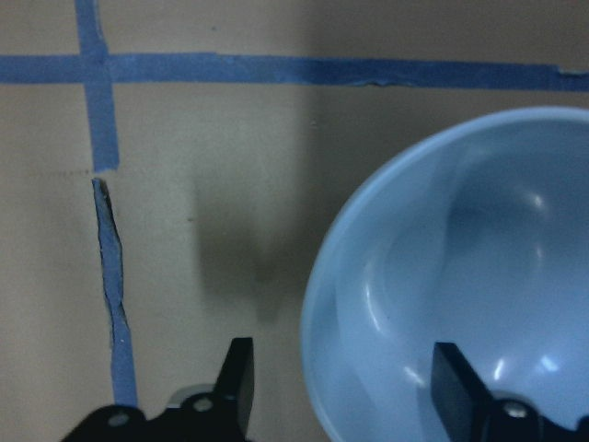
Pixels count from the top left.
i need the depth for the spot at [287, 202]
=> approximately 17.9cm
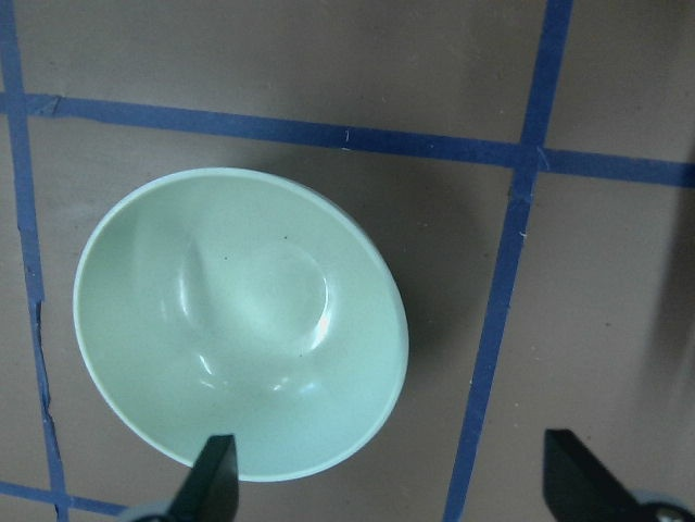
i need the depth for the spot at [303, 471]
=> approximately 21.5cm
